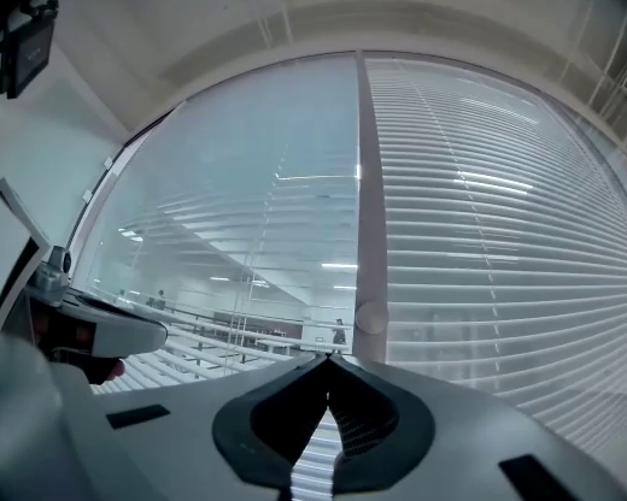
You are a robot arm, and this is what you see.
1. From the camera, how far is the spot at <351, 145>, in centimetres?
The camera is 31 centimetres from the spot at <351, 145>.
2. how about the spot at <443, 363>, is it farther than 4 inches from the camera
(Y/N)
Y.
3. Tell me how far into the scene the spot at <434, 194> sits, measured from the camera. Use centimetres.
23 centimetres.
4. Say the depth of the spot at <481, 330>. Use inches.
The spot at <481, 330> sits about 6 inches away.
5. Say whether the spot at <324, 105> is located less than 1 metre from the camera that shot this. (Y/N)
Y.
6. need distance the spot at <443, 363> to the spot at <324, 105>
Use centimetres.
Close to 57 centimetres.
